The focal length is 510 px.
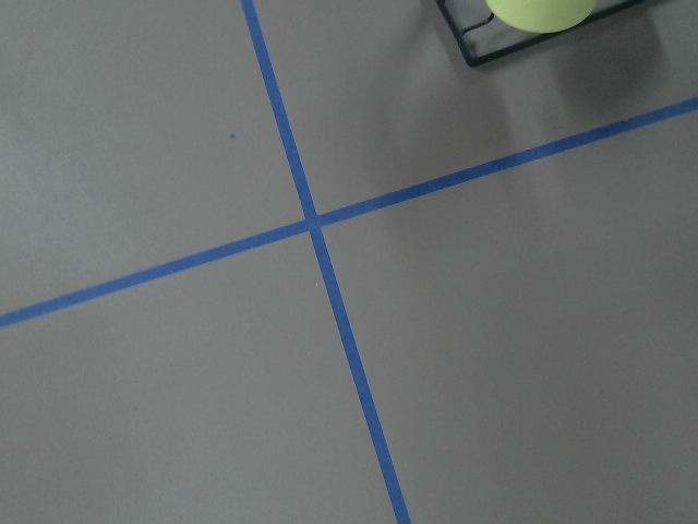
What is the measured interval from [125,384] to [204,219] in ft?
0.489

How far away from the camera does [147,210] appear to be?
0.426 metres

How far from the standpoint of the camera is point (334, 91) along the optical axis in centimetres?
42.7

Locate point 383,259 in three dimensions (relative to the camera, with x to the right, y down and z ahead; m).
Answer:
(0.028, -0.004, 0.412)

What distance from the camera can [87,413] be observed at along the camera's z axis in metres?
0.413

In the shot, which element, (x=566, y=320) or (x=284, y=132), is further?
(x=284, y=132)

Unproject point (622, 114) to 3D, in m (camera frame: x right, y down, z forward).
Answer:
(0.224, -0.123, 0.414)

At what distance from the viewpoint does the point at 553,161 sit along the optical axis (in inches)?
16.26

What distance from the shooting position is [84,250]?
1.397ft

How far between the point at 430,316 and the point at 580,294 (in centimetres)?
12.0

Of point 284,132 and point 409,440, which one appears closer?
point 409,440

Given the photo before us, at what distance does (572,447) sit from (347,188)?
270mm

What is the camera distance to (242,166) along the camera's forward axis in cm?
42.6

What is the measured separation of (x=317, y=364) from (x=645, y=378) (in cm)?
25.6

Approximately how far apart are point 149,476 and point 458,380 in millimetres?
258

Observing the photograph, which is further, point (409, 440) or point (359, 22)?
point (359, 22)

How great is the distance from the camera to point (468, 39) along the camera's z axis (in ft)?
1.385

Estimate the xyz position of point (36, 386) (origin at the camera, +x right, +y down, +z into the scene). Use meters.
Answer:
(-0.258, 0.101, 0.417)

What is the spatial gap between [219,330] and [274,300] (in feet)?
0.166

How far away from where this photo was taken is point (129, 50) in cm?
44.1

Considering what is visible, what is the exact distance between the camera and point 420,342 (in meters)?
0.405
